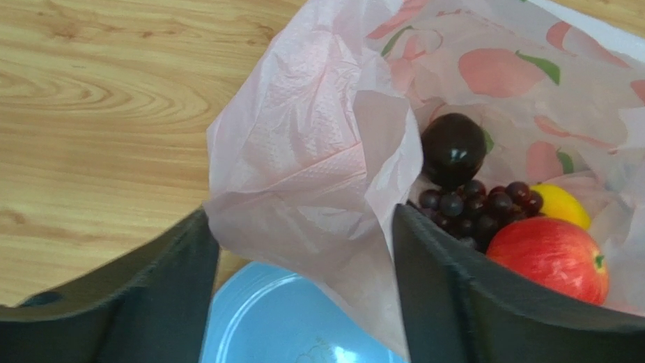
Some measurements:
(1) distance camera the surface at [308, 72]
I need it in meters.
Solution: Approx. 0.158 m.
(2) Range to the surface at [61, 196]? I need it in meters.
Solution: Approx. 0.355 m.
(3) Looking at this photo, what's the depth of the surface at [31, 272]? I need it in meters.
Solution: Approx. 0.338 m.
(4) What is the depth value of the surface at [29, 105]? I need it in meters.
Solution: Approx. 0.365 m.
